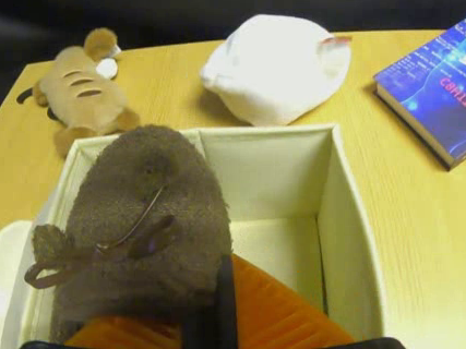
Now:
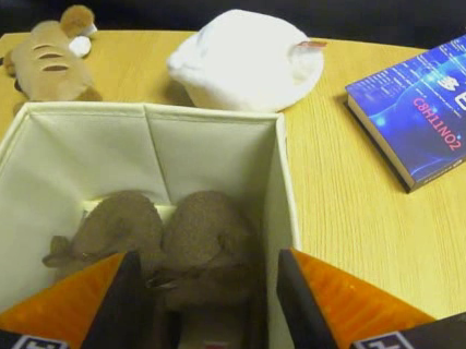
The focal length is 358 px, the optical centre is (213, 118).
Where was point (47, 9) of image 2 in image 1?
[66, 35]
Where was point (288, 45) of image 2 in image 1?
[315, 43]
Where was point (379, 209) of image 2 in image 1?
[424, 190]
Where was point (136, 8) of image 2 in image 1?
[153, 23]
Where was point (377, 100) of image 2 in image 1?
[405, 86]
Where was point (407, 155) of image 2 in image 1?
[443, 135]
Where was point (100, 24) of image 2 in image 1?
[123, 44]
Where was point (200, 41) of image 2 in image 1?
[229, 50]
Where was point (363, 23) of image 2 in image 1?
[376, 12]
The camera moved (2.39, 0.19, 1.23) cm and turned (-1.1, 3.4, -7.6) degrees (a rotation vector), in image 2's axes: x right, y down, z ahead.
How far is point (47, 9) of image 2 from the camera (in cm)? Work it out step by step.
Match in image 1: (66, 35)
Lens distortion: too large to triangulate
Depth ~ 62.4 cm
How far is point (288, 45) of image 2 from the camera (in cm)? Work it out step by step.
Match in image 1: (315, 43)
Lens distortion: too large to triangulate
Depth ~ 38.4 cm
